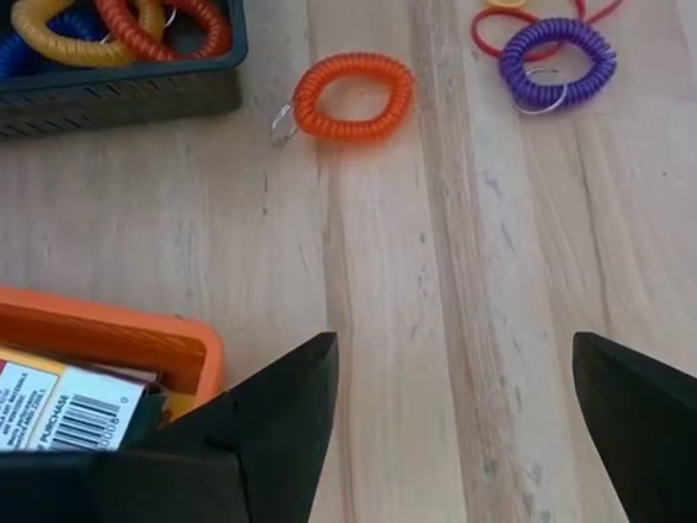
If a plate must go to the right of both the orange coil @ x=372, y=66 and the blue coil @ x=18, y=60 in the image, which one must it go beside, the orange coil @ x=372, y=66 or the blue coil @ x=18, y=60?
The orange coil.
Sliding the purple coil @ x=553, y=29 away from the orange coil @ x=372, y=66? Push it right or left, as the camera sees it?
Right.
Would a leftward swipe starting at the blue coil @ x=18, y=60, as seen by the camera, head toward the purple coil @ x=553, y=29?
No.
